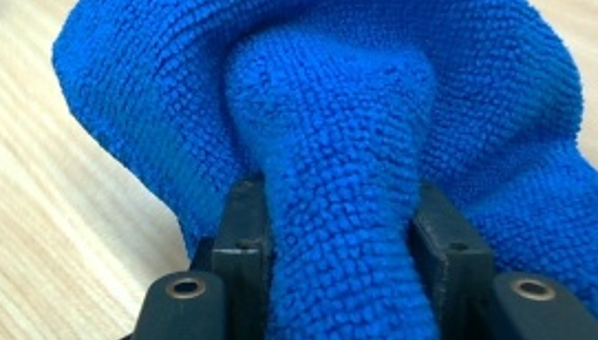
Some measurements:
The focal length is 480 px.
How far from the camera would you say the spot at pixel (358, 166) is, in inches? 3in.
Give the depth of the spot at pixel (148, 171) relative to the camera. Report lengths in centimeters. 11cm.
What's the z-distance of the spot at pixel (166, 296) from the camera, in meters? 0.07m.
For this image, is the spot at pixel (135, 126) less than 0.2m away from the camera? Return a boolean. True
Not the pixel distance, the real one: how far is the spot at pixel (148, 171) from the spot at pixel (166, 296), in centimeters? 5cm.
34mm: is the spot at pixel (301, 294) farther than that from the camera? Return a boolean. True
